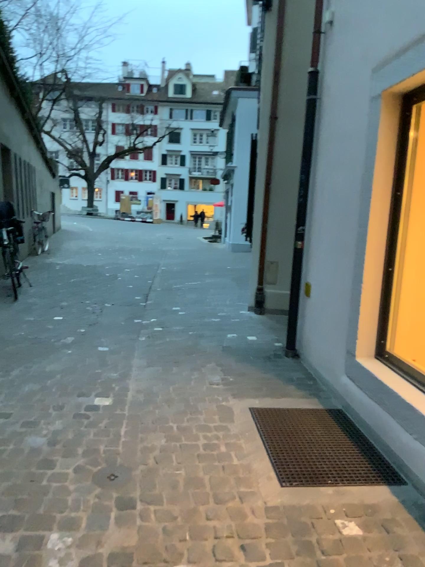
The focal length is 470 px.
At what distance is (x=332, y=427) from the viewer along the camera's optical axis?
2.93 m

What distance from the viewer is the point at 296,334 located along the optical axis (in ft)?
14.3

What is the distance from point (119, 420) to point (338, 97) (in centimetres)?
291

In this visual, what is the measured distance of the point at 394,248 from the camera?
116 inches

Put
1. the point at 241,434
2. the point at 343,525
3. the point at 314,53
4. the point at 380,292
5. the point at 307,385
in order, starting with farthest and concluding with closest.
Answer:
the point at 314,53
the point at 307,385
the point at 380,292
the point at 241,434
the point at 343,525

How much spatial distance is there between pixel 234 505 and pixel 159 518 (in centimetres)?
35

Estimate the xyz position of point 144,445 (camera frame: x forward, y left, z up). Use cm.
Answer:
(256, 37, -92)

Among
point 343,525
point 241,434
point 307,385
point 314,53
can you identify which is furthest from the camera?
point 314,53

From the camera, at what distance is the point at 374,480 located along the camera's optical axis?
2336 mm

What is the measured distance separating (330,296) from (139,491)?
6.83ft

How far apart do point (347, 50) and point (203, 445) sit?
2.92 meters

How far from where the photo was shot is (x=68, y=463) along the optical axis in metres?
2.32

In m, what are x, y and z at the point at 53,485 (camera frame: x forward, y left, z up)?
(2.13, 0.72, -0.95)

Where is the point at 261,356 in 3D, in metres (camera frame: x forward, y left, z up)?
(4.28, -0.45, -0.73)

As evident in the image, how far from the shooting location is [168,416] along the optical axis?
295 cm

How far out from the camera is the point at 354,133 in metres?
3.26

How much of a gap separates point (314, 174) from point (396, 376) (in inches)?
84.3

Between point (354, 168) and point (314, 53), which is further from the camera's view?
point (314, 53)

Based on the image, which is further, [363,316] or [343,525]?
[363,316]

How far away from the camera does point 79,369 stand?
3.64m

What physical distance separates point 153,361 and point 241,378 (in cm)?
80

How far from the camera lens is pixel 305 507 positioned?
2100mm
